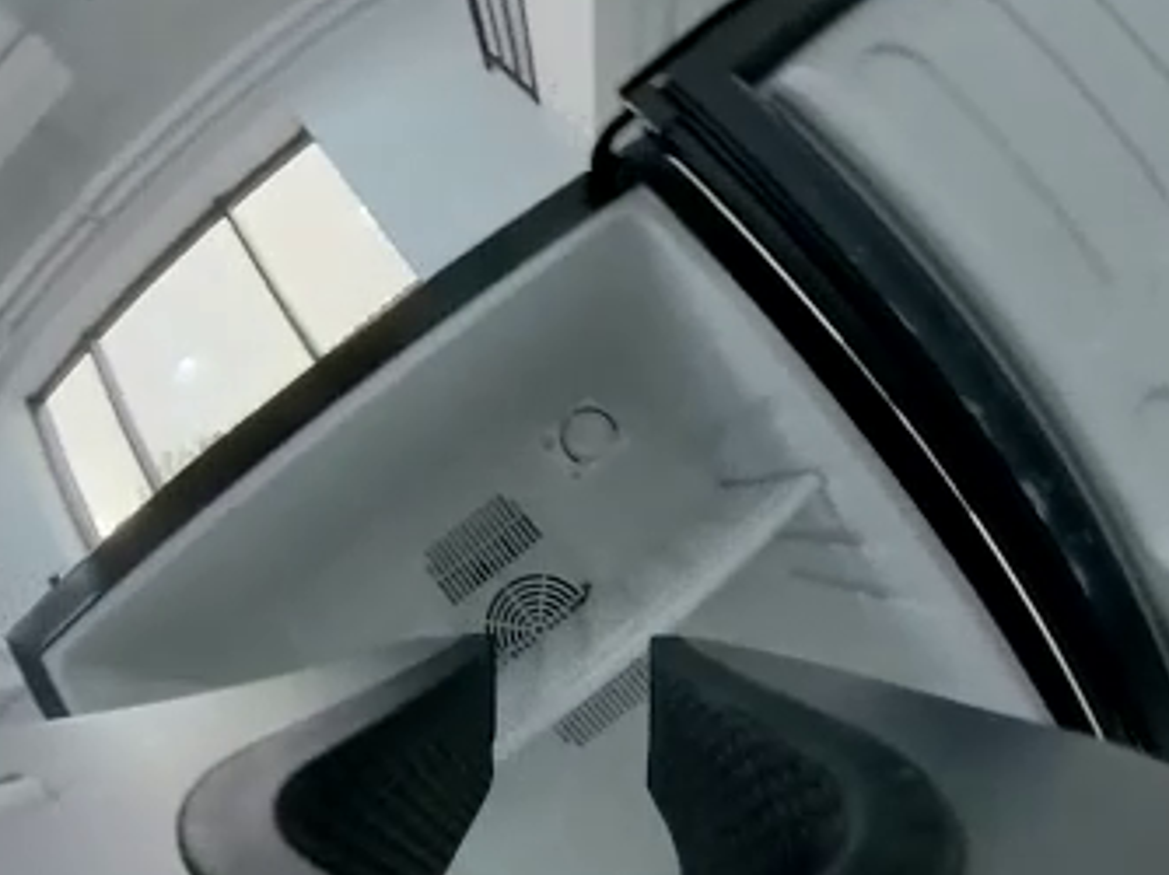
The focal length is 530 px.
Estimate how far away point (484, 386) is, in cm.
29.7
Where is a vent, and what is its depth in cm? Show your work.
Pixel: (498, 537)
Edges: (435, 582), (523, 513)
Apparent size = sqrt((523 - 435)**2 + (582 - 513)**2) = 112 px
Physical size ~ 8.7 cm
Depth = focal length * physical size / apparent size = 530 * 8.7 / 112 = 41.2 cm
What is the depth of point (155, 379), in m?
3.461
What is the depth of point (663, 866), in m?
0.334
